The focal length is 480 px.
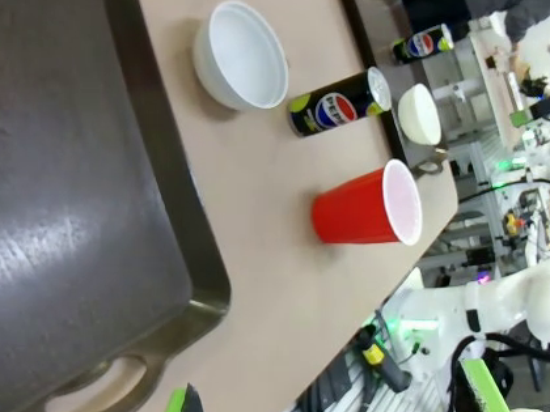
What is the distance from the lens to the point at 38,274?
0.283 meters

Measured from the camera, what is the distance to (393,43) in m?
0.923

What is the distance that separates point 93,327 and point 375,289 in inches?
17.19

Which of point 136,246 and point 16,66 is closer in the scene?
point 16,66

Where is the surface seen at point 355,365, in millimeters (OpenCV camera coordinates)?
(146, 296, 837)

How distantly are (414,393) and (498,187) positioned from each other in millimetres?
1647

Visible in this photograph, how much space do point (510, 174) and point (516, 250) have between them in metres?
0.419

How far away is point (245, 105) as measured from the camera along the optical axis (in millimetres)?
433

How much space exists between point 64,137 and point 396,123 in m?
0.602

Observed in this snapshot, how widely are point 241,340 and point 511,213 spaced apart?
2316 mm

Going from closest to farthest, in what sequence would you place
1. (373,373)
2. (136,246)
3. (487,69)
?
1. (136,246)
2. (373,373)
3. (487,69)

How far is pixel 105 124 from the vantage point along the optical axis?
350 mm

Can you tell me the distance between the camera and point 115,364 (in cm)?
31.6

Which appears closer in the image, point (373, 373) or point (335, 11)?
point (335, 11)

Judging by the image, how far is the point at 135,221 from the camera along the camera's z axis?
1.173 ft

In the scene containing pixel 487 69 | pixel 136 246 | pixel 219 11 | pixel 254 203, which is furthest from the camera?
pixel 487 69

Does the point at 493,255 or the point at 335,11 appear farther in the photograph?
the point at 493,255

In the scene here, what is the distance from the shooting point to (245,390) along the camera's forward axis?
0.414 meters

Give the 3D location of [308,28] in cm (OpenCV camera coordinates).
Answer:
(4.6, -25.8, 65.6)

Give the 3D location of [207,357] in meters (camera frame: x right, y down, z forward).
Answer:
(-0.058, 0.129, 0.388)

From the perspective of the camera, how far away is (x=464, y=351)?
949 millimetres

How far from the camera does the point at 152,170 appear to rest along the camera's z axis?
0.381 m

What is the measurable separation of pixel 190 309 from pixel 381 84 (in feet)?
1.076
